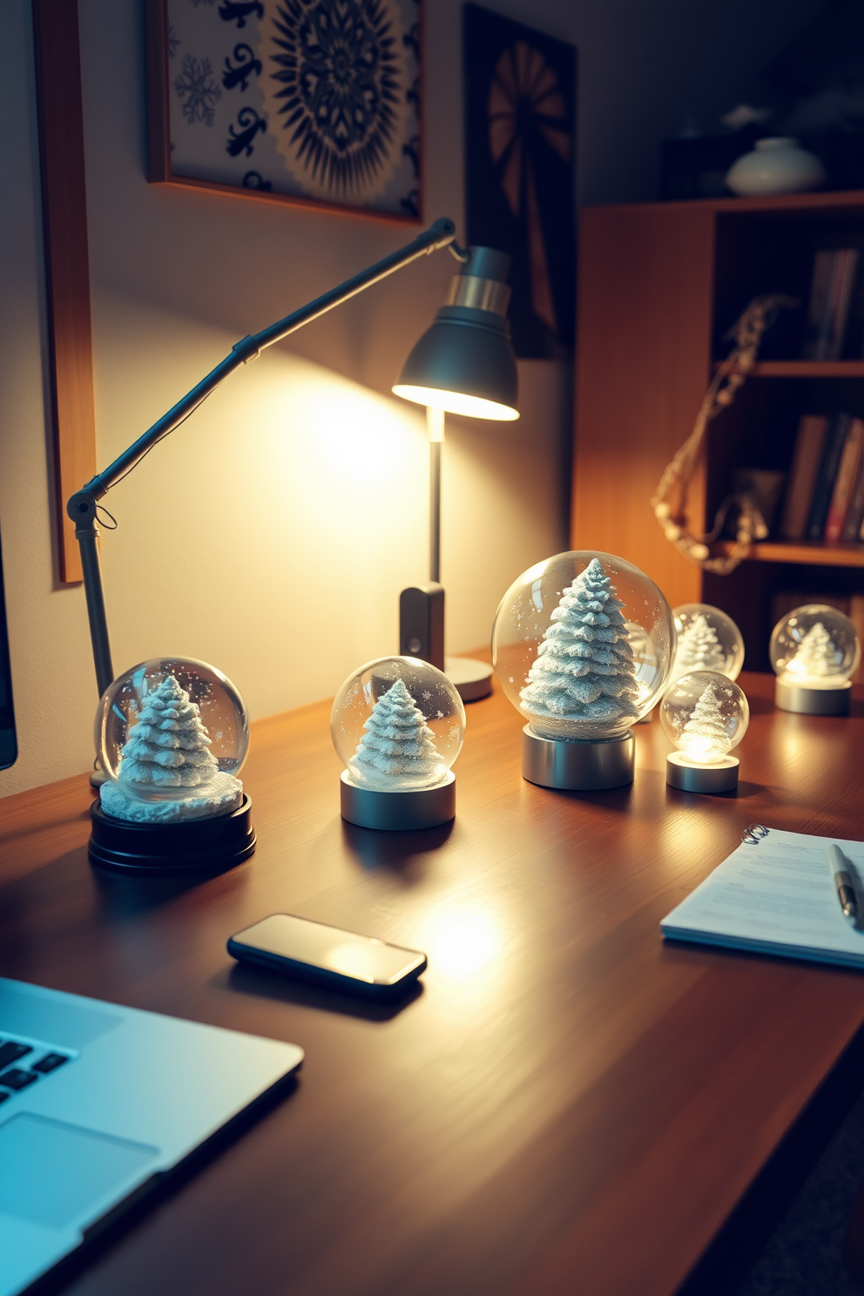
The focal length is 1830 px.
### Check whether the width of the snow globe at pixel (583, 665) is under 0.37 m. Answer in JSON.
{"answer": true}

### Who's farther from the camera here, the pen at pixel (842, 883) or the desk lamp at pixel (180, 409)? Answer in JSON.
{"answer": "desk lamp"}

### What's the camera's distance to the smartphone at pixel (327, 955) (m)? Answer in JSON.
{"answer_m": 1.20}

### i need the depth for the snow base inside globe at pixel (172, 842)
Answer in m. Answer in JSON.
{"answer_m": 1.36}

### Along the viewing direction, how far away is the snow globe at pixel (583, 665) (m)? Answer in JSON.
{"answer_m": 1.54}

